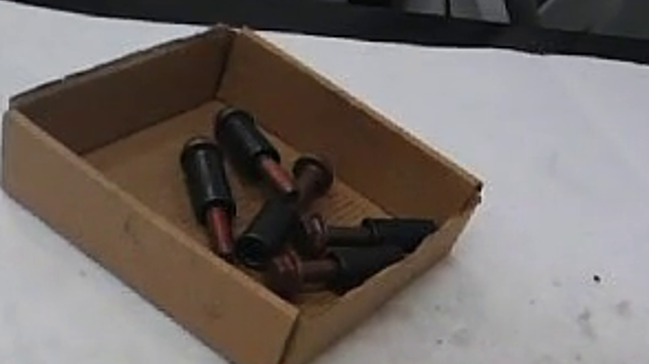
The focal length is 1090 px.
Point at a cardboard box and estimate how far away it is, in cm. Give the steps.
Location: (93, 142)
Endpoints: (86, 70), (388, 296)
Apparent span = √((388 − 86)² + (296 − 70)²) = 377 px
Real span ≈ 16.2 cm
Distance from the camera = focal length × real span ÷ apparent span = 1090 × 16.2 ÷ 377 = 46.8 cm
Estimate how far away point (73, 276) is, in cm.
42.4
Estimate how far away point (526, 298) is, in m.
0.507
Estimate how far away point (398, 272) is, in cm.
44.8
